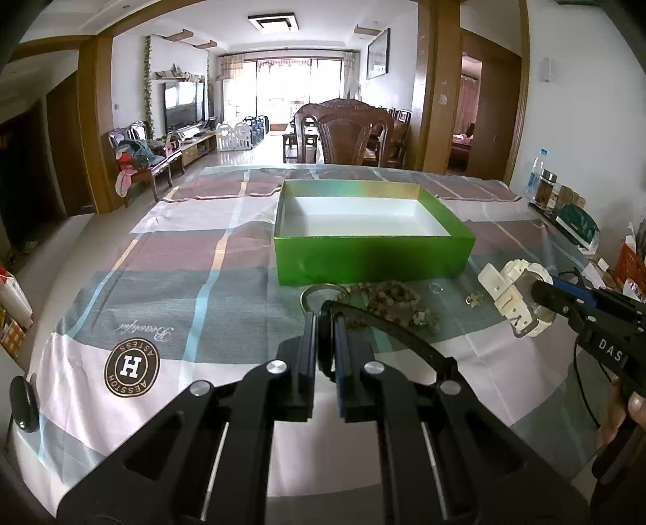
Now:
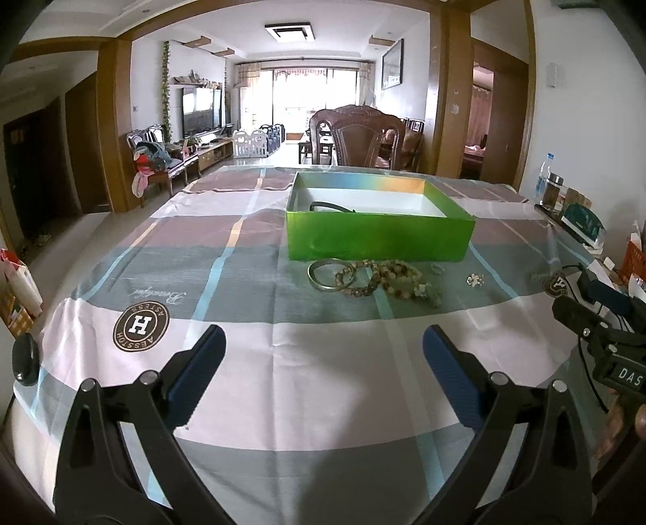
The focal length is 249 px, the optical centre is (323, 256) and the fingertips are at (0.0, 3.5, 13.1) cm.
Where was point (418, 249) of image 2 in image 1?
[416, 268]
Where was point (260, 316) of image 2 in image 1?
[253, 356]
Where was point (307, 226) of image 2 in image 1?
[298, 251]
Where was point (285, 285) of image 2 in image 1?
[276, 318]
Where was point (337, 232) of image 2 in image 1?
[330, 254]
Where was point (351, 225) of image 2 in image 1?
[345, 247]
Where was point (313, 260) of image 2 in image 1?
[305, 286]
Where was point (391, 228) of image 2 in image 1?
[388, 249]
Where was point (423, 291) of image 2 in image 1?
[423, 319]
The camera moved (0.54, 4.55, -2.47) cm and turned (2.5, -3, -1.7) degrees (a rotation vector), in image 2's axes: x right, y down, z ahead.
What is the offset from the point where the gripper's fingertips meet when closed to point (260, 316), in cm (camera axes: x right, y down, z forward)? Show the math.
Match in image 1: (253, 356)
Lens distortion: too large to triangulate
Estimated depth ≈ 25.7 cm
Right of the camera ≈ -6.9 cm
Down from the camera ≈ 6.4 cm
Offset = (right, down, depth) − fingertips = (-6.9, 6.4, 25.7) − (0.0, 3.5, 13.1) = (-6.9, 2.9, 12.6) cm
Between the fingers? no
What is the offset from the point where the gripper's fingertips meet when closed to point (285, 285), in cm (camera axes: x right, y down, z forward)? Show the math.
Match in image 1: (276, 318)
Lens distortion: small
Without the rotation = (276, 318) rotated by (-2.5, 3, 1.7) degrees = (287, 328)
Parallax in y = 328 − 285 = 43 px
Pixels from centre = 328 − 256 = 72 px
Depth = (focal length × move down − pixels from centre × move ahead) ÷ parallax = (249 × 4.55 − 72 × (-2.47)) ÷ 43 = (1132.95 − (-177.84)) ÷ 43 = 1310.79 ÷ 43 = 30.5 cm
Right of the camera ≈ -4.8 cm
Down from the camera ≈ 3.6 cm
Offset = (right, down, depth) − fingertips = (-4.8, 3.6, 30.5) − (0.0, 3.5, 13.1) = (-4.8, 0.1, 17.4) cm
Between the fingers? no
